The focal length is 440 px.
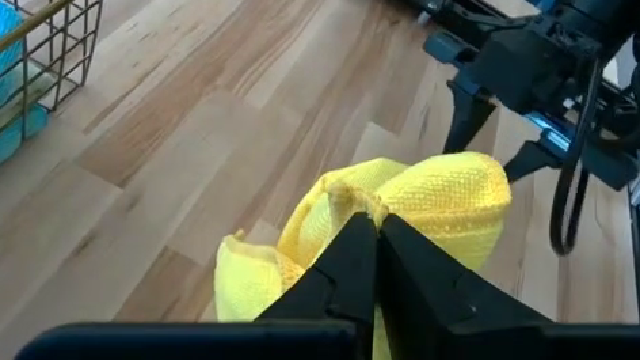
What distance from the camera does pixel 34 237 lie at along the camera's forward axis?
0.884 ft

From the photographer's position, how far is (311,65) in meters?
0.415

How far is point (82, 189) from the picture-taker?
291 millimetres

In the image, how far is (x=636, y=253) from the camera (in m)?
0.444

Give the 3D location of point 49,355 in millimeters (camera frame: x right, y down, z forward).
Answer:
(-22, 14, 37)

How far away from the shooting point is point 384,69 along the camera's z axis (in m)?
0.448

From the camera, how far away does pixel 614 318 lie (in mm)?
392

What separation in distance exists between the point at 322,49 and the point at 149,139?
0.192 meters

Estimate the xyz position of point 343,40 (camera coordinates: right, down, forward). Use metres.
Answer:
(0.025, -0.145, 0.448)

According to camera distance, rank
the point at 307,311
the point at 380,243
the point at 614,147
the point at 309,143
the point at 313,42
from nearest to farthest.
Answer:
the point at 307,311 → the point at 380,243 → the point at 614,147 → the point at 309,143 → the point at 313,42

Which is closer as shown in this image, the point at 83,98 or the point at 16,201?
the point at 16,201

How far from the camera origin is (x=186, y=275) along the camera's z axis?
288mm

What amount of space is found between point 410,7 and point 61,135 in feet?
1.305

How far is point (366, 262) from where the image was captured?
7.7 cm

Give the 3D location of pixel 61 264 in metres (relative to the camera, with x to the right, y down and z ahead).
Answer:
(-0.152, 0.049, 0.267)

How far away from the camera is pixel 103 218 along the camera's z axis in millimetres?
288

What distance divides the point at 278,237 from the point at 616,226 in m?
0.372

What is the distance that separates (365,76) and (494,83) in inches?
6.64

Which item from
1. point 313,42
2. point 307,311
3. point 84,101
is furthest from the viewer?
point 313,42

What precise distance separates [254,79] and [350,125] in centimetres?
9.4

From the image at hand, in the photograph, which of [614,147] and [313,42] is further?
[313,42]

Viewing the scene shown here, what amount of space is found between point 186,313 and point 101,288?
51 millimetres

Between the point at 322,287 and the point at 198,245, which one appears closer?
the point at 322,287
